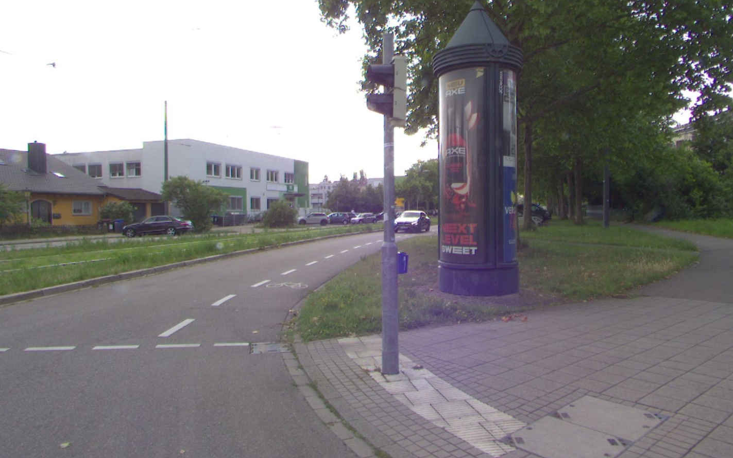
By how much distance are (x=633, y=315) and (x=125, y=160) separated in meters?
60.6

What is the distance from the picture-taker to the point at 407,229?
33417 millimetres

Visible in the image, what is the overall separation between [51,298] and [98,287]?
1149mm

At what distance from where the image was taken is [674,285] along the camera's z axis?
10791mm

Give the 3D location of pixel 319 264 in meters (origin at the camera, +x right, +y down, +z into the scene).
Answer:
(-1.36, 0.99, 14.64)

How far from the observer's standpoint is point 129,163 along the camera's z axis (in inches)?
2311

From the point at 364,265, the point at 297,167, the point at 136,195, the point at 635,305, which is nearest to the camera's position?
the point at 635,305

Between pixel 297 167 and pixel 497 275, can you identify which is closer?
pixel 497 275

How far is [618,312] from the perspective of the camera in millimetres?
8141

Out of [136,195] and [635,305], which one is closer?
[635,305]

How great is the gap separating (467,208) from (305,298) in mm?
3374

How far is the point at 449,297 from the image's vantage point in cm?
809

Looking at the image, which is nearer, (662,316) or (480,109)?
(662,316)

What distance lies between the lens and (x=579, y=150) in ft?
122

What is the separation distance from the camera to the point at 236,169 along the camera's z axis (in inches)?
2515

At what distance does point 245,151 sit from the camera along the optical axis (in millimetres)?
65615

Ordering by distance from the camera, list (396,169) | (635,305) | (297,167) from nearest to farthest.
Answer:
(396,169) → (635,305) → (297,167)

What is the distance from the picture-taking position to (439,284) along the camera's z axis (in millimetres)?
10553

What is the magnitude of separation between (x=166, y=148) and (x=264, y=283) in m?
50.8

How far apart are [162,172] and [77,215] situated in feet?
40.6

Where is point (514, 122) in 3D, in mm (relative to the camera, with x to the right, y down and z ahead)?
(2769, -1921, 9325)

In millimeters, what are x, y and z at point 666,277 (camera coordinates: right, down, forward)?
(7104, 1093, 11869)

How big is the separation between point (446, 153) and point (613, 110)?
16.1 meters
